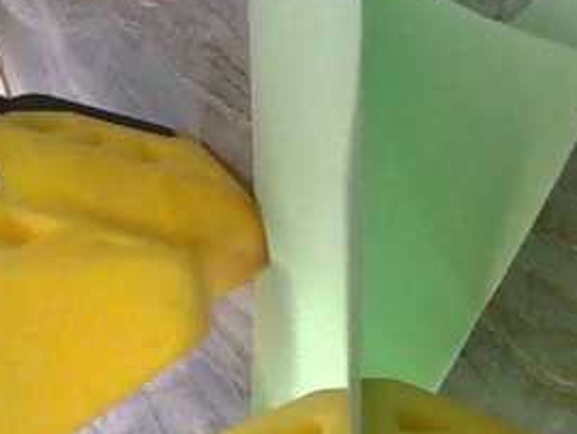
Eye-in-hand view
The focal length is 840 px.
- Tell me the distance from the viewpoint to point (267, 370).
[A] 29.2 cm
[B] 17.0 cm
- B
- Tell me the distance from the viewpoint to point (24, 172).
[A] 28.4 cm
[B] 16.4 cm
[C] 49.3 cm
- B
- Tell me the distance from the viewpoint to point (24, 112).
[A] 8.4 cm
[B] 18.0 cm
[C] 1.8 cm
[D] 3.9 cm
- B
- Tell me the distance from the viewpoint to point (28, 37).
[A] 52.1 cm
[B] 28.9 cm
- B
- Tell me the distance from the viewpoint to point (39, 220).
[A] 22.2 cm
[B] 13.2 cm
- B
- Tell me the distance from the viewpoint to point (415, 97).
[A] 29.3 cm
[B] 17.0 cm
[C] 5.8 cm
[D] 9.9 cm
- D
